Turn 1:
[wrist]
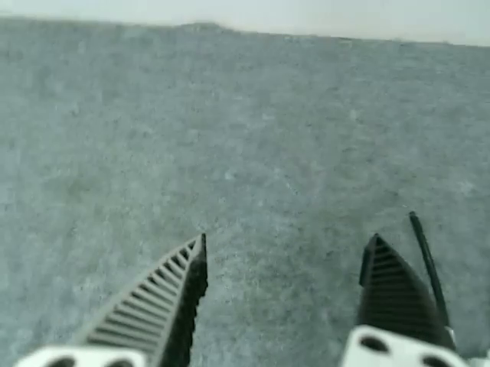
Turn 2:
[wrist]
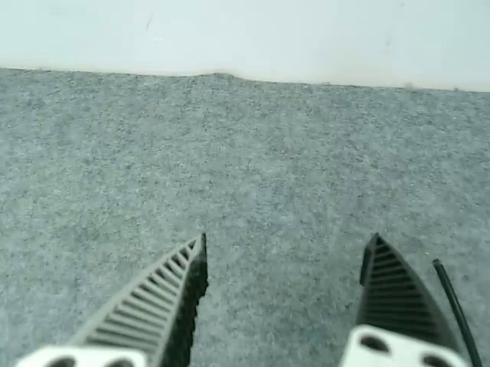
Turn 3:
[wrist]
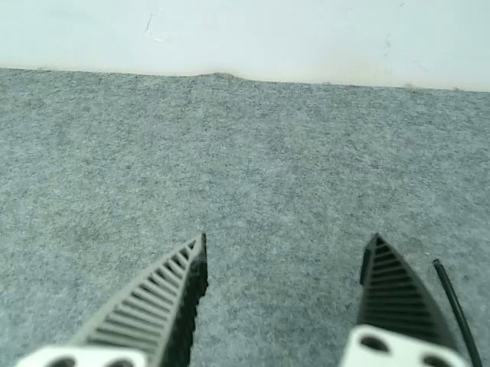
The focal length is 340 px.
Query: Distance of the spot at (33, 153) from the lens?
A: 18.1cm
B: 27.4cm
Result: B
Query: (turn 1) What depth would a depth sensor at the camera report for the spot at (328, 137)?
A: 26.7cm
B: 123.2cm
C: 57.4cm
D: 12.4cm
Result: A
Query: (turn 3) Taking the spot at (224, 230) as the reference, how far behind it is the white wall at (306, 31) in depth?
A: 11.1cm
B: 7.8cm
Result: B
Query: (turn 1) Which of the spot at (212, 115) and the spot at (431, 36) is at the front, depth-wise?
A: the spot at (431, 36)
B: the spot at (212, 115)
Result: B
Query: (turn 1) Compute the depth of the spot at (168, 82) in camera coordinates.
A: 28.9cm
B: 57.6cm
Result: A
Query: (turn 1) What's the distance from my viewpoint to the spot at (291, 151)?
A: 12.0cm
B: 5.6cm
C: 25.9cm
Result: C
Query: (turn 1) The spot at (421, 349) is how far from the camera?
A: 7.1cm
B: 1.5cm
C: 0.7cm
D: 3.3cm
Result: A
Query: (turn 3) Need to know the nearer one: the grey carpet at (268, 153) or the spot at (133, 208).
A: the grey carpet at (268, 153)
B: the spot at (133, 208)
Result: B
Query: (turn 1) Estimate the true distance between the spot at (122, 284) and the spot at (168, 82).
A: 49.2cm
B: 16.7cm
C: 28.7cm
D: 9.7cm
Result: B
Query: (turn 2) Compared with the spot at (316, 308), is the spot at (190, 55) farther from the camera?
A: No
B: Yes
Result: B
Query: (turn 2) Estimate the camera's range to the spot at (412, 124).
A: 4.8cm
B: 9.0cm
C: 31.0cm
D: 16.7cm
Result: C
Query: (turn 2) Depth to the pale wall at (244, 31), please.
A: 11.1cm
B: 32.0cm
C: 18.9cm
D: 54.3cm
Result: B
